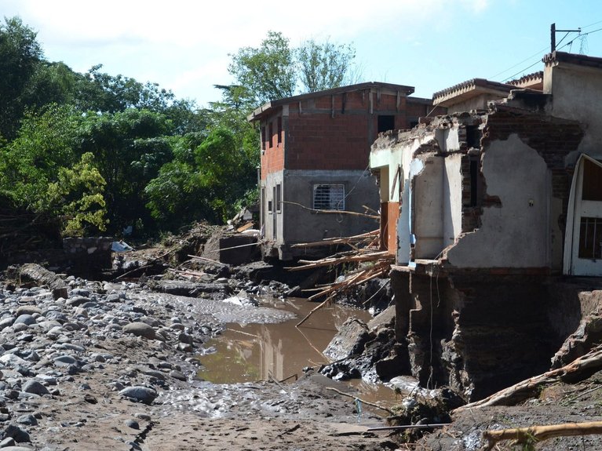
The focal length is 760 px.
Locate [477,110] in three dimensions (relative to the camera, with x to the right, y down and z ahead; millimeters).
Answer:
(2741, -1779, 11752)

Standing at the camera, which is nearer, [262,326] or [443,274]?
[443,274]

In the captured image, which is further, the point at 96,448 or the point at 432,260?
the point at 432,260

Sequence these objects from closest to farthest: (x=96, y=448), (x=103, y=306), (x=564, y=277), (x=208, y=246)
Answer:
(x=96, y=448), (x=564, y=277), (x=103, y=306), (x=208, y=246)

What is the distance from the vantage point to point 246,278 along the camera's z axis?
2668cm

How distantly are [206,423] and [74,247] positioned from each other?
17.3 meters

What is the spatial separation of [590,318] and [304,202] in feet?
52.2

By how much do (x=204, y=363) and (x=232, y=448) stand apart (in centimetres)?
616

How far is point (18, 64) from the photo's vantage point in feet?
134

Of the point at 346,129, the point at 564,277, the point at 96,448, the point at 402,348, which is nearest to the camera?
the point at 96,448

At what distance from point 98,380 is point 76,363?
588 mm

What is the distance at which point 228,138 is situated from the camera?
3494cm

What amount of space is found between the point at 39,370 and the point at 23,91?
3400 centimetres

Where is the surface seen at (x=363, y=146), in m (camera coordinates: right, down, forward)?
(2.04, -2.61, 25.02)

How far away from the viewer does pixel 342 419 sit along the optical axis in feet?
35.1

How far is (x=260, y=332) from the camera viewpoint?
18751 mm

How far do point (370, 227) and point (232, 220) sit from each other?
29.4 feet

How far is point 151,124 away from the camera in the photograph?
1633 inches

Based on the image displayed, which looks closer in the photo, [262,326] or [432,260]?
[432,260]

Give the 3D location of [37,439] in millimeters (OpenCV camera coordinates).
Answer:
(-2592, 2107, 7559)

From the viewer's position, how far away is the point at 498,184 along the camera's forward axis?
11.5 meters

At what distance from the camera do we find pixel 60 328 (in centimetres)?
1355

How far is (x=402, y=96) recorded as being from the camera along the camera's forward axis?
25.1 m
